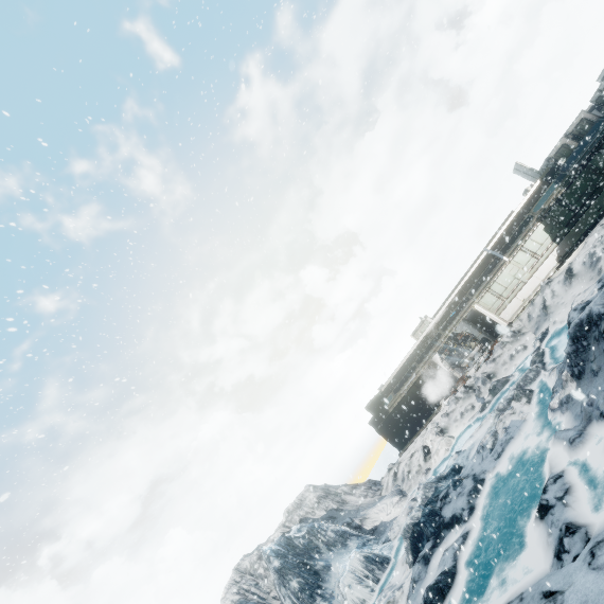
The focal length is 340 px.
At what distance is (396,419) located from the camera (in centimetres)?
2963

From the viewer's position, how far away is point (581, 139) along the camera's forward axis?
23731mm

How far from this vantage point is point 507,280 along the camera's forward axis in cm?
2481

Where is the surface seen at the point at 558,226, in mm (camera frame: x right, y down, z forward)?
(17585, -5106, 23109)

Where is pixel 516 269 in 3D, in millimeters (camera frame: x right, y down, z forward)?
(15595, -2274, 24467)

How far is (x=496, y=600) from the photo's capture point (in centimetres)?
828

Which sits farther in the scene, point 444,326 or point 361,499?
point 444,326

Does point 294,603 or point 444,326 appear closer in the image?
point 294,603

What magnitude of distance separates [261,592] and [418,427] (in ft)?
54.9

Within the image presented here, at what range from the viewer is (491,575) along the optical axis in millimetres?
9282

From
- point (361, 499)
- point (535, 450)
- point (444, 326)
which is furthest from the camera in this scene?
point (444, 326)

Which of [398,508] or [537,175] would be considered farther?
[537,175]

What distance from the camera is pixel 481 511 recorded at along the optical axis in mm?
11993

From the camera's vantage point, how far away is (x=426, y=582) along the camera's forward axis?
11.7 m

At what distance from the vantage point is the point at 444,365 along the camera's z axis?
89.0ft

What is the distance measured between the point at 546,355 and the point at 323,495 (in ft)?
64.7

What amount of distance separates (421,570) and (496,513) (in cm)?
372

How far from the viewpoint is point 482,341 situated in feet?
104

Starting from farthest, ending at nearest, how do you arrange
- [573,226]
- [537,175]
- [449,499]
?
[537,175] > [573,226] > [449,499]

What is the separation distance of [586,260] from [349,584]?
847 inches

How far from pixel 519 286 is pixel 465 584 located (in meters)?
20.6

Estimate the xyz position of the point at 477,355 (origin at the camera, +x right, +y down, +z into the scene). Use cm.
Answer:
(1403, 433, 2673)

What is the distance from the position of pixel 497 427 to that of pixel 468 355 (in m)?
18.8
